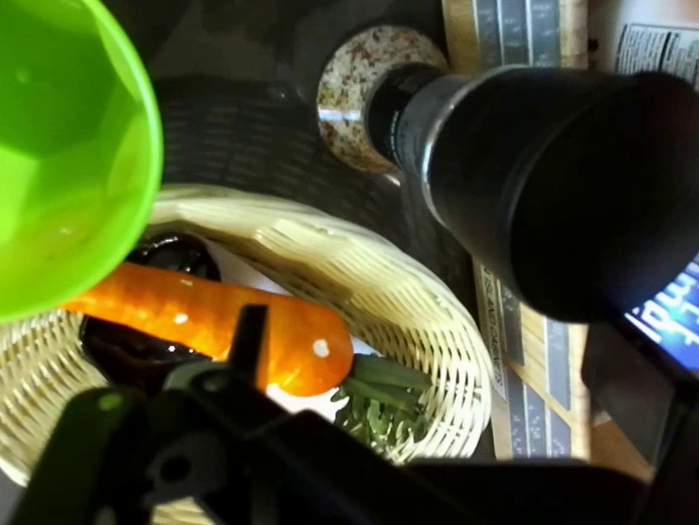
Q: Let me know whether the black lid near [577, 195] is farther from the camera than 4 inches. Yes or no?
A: Yes.
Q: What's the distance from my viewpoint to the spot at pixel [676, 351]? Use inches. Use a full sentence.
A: The spot at pixel [676, 351] lies at roughly 7.9 inches from the camera.
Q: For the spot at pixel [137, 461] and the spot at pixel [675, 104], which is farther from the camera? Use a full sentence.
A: Ranking the spot at pixel [137, 461] and the spot at pixel [675, 104] by depth, the farther comes out as the spot at pixel [675, 104].
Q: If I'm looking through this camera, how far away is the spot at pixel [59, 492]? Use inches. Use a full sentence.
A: Measured from the camera, the spot at pixel [59, 492] is 3.3 inches away.
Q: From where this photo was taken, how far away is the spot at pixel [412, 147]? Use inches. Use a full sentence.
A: Measured from the camera, the spot at pixel [412, 147] is 7.5 inches away.
